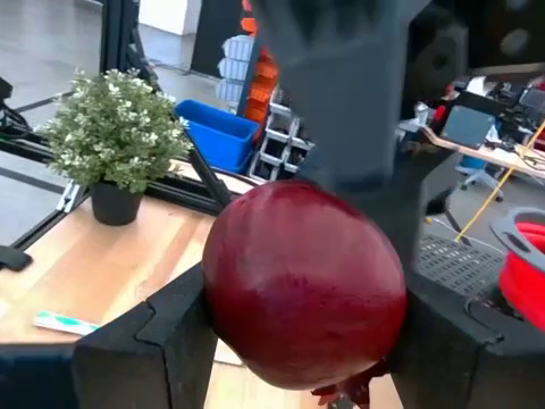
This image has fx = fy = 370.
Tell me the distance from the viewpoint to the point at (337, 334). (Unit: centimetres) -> 7.0
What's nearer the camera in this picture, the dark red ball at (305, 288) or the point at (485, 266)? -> dark red ball at (305, 288)
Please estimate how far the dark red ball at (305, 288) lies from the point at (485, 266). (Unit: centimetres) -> 47.7
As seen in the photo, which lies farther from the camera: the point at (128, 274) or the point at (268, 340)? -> point at (128, 274)
